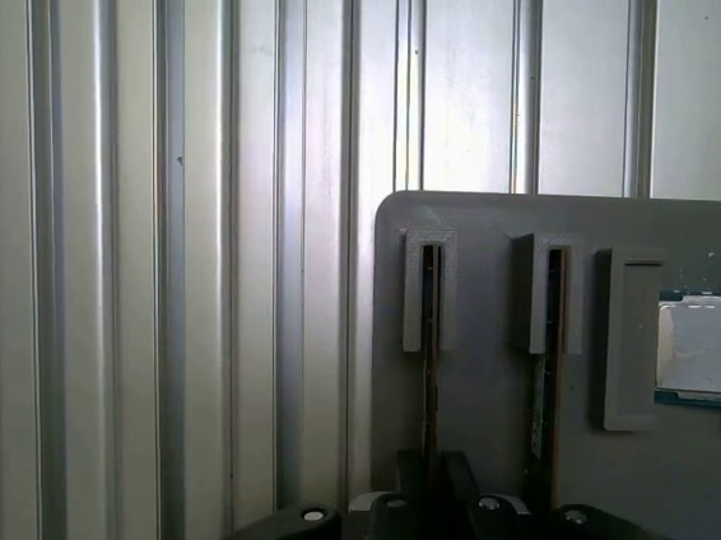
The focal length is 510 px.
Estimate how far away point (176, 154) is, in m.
0.166
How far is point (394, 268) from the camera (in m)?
0.162
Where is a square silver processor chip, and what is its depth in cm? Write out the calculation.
Position in the image: (712, 359)
Edges: (710, 404), (714, 295)
Size in pixels = √((714 - 710)² + (404 - 295)²) = 109 px
Physical size ≈ 3.5 cm
Depth = focal length × physical size / size in pixels = 510 × 3.5 / 109 = 16.4 cm
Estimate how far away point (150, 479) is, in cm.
16.9
